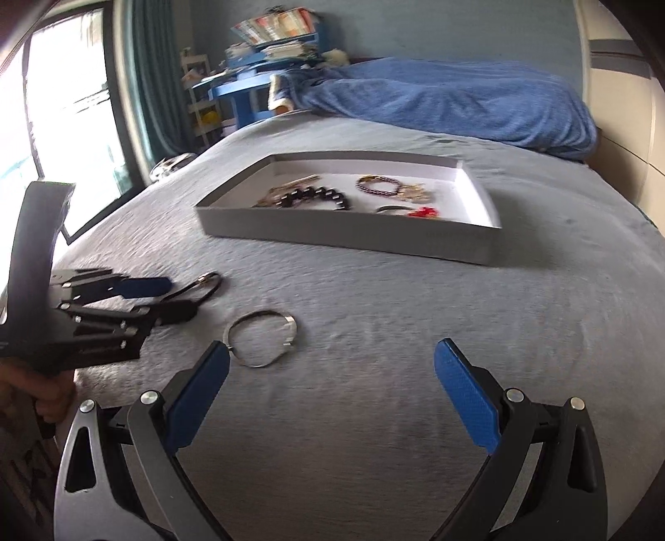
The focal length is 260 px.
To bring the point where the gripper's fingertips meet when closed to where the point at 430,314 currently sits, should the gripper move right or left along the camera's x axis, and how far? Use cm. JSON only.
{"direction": "right", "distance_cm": 6.6}

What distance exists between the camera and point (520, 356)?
122 mm

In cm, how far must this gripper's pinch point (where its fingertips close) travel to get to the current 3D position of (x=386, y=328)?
4.2

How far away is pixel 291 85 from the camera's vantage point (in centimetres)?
88.5

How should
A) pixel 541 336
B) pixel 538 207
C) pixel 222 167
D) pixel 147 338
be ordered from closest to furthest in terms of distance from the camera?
pixel 541 336 → pixel 147 338 → pixel 538 207 → pixel 222 167

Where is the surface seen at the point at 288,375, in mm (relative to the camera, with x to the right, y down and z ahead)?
(-23, 57, 134)

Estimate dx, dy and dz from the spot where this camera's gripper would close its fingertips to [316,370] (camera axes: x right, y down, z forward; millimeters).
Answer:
(-9, 18, 7)

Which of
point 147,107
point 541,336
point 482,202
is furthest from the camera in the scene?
point 147,107

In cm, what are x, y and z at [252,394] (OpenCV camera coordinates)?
(-4.2, 6.6, 12.5)

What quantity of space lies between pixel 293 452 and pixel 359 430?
0.034 meters

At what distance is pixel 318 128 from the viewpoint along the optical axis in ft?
2.348

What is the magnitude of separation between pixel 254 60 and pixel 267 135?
52.20 inches

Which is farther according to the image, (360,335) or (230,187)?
(230,187)

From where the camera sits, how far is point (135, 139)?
136.9cm

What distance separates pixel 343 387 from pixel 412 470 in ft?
0.190

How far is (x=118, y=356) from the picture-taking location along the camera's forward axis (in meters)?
0.103

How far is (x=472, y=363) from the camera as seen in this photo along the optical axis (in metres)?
0.127

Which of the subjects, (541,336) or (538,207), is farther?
(538,207)

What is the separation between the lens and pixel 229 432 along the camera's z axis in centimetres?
10.7

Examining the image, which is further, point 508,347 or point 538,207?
point 538,207

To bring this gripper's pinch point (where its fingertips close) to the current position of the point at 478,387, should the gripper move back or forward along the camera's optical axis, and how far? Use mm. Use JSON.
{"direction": "back", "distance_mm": 59}

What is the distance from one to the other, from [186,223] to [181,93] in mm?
2080

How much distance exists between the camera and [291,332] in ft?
0.518

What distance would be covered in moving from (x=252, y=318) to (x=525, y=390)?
0.183m

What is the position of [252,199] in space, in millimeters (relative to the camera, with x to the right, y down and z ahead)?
(-103, -98, 322)

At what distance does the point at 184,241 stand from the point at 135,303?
0.326 feet

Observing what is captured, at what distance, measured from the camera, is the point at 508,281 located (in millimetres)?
173
